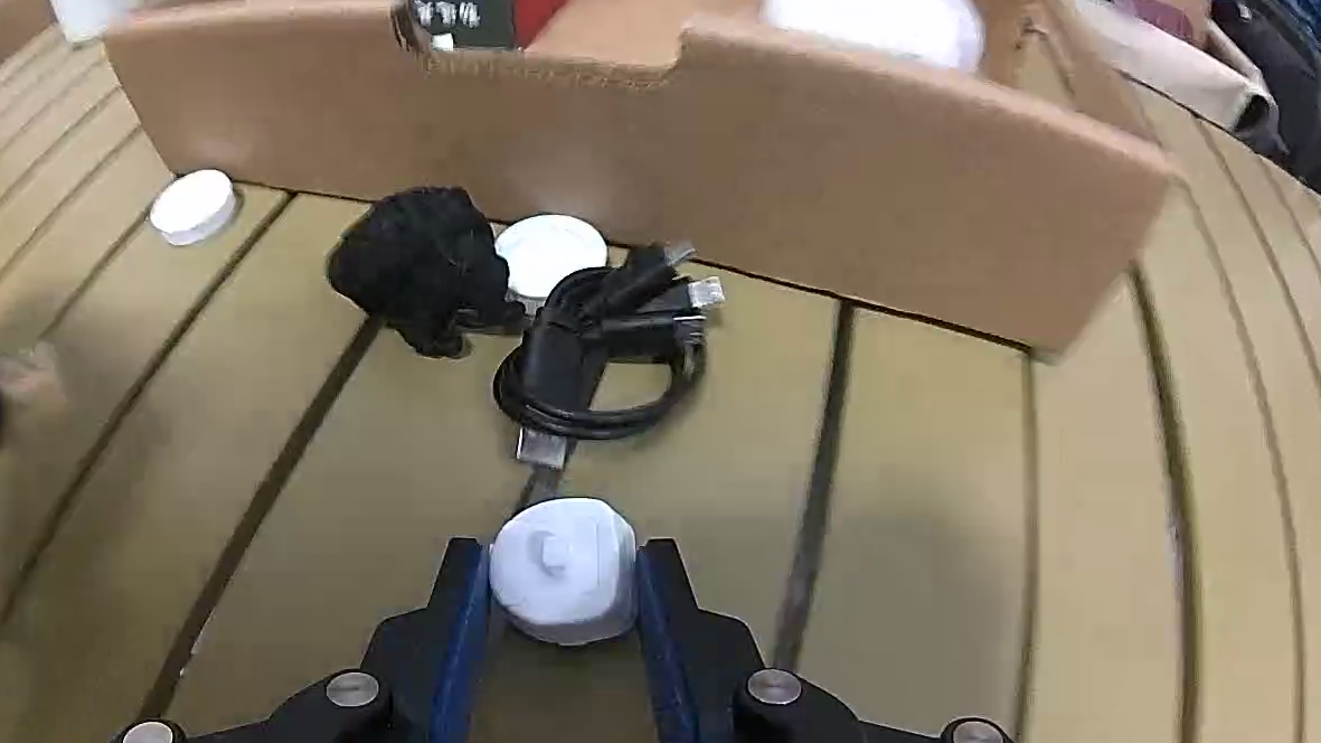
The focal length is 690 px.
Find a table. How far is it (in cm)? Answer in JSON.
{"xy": [947, 499], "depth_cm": 14.2}
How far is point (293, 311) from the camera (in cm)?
18.3
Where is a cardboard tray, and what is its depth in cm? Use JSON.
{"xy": [799, 205], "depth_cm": 15.6}
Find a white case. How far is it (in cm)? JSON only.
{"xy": [871, 9], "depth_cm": 20.7}
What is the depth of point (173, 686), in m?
0.124
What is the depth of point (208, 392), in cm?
16.9
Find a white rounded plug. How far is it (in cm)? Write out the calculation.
Position in the image: (564, 568)
Edges: (559, 646), (565, 498)
Span in the image = √((565 - 559)² + (646 - 498)²) = 148 px
Actual span ≈ 2.7 cm
Depth = focal length × actual span / span in the image = 690 × 2.7 / 148 = 12.6 cm
